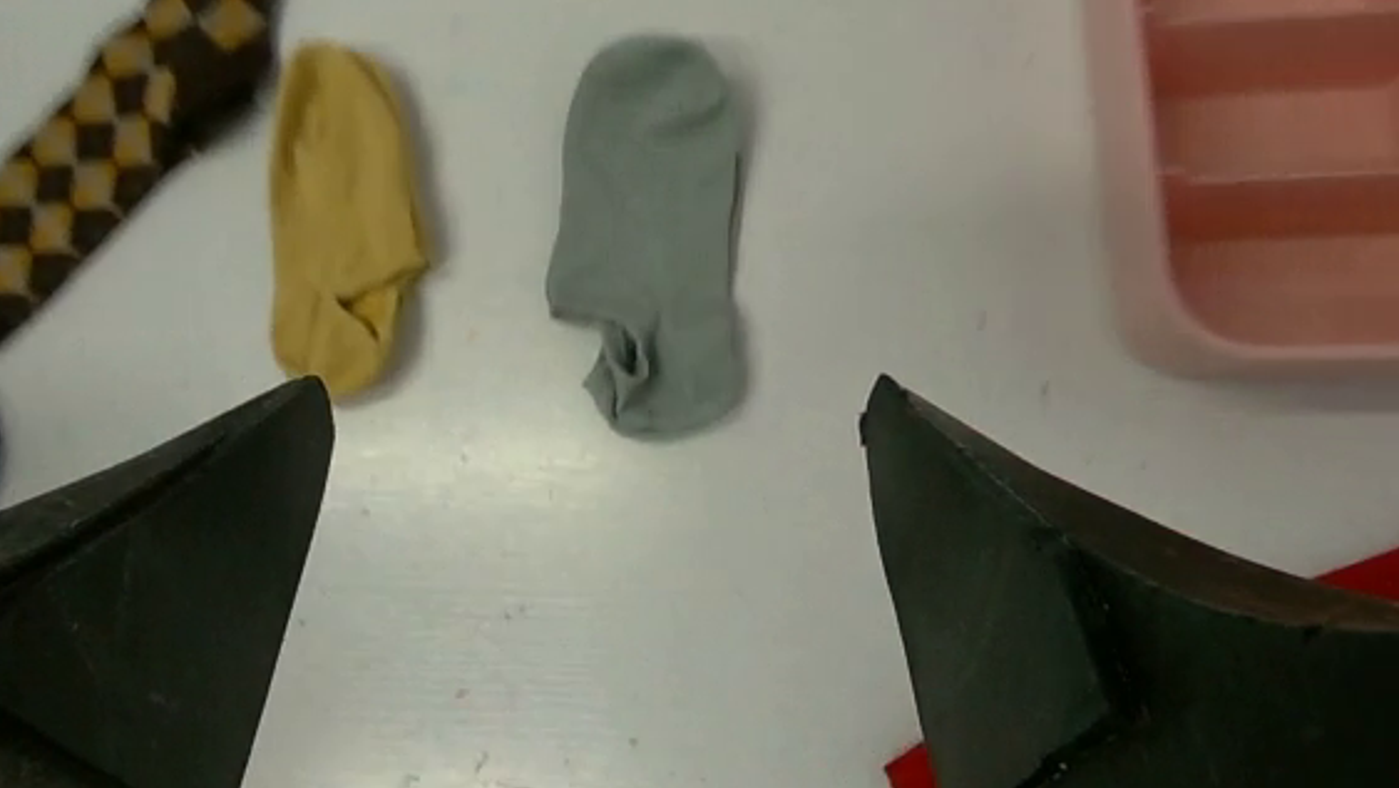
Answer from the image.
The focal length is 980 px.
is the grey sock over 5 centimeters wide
Yep
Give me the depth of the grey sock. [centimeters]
41.6 centimeters
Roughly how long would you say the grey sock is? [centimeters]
16.7 centimeters
